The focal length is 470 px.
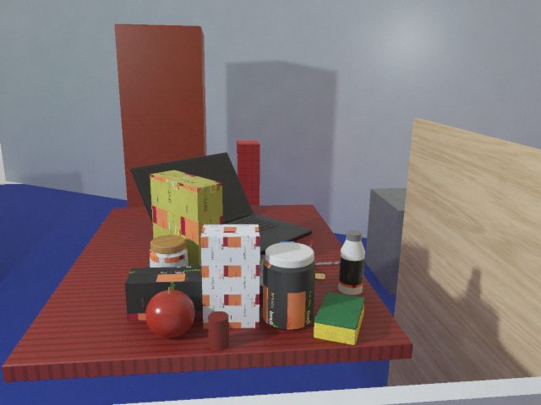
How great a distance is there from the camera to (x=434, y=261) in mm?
1361

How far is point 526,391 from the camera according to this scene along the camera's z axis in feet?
1.242

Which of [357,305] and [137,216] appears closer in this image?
[357,305]

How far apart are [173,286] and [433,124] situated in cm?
91.6

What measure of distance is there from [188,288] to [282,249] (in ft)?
0.577

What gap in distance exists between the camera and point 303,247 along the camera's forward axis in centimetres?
80.2

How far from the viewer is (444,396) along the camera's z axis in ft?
1.218

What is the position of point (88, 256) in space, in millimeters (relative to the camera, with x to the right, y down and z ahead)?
(-418, 123, 1079)

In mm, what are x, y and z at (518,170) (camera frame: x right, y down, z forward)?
(514, -66, 974)

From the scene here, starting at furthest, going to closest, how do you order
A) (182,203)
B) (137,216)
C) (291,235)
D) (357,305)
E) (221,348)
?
1. (137,216)
2. (291,235)
3. (182,203)
4. (357,305)
5. (221,348)

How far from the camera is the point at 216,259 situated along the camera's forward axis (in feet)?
2.473

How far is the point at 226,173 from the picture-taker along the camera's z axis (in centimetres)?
136.7

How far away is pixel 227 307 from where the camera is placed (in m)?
0.779

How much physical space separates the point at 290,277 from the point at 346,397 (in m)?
0.388

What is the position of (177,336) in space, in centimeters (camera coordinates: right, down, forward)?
(-14.8, 21.4, 75.3)

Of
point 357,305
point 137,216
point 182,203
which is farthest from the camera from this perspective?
point 137,216

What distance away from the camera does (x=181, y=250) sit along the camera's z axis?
86.9 cm

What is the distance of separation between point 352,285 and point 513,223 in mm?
383

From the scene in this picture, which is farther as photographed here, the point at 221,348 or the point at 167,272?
the point at 167,272

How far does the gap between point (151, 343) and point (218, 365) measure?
0.370 feet

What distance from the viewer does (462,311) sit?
1207 millimetres

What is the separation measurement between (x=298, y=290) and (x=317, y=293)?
167mm

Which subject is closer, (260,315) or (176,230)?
(260,315)
